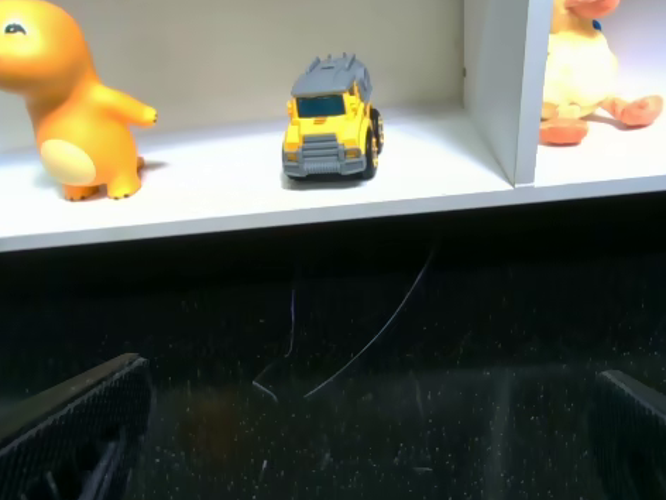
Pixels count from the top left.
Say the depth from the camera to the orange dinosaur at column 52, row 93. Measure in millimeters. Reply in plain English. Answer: The distance from the camera to the orange dinosaur at column 52, row 93 is 303 millimeters.
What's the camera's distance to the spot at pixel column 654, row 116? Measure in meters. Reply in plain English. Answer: Along the camera's viewing axis, the spot at pixel column 654, row 116 is 0.312 meters out.
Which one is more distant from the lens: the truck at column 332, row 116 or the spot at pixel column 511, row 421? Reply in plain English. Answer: Checking the truck at column 332, row 116 against the spot at pixel column 511, row 421, the farther from the camera turns out to be the truck at column 332, row 116.
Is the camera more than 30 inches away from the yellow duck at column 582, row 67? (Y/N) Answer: N.
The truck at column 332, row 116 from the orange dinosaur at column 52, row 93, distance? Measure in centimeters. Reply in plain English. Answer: The truck at column 332, row 116 and the orange dinosaur at column 52, row 93 are 18.5 centimeters apart.
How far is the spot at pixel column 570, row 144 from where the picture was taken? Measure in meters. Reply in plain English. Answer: Looking through the camera, the spot at pixel column 570, row 144 is about 0.312 meters away.
